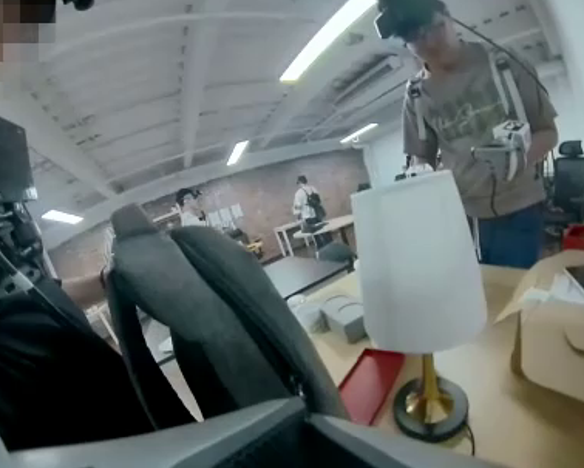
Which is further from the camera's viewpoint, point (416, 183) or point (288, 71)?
point (288, 71)

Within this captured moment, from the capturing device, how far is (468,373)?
0.323m

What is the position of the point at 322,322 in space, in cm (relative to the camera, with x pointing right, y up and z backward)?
(9.3, -27.1, -67.9)

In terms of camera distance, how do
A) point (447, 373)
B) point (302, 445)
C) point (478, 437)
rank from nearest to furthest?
point (302, 445) → point (478, 437) → point (447, 373)

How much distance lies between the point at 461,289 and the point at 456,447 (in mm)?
262

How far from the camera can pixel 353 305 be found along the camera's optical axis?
0.655 m

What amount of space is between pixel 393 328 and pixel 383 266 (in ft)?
0.224

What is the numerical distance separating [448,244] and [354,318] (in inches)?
17.16

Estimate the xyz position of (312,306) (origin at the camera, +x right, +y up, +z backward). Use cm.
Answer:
(6.4, -22.4, -69.6)

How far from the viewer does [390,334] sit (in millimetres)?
220

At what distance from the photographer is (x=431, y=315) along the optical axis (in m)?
0.197

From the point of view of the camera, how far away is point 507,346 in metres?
0.336

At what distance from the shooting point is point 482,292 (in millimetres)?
206

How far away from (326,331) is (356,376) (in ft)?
0.767

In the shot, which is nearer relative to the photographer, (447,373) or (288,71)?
(447,373)

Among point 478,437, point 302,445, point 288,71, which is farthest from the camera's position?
point 288,71

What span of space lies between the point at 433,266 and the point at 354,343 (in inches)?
17.52

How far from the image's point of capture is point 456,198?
208mm

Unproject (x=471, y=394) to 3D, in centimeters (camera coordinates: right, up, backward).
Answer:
(31.8, -26.6, -27.6)

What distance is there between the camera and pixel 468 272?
19.8 cm

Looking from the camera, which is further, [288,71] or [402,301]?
[288,71]

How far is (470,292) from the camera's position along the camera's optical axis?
19.6 cm

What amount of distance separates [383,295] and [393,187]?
108 millimetres
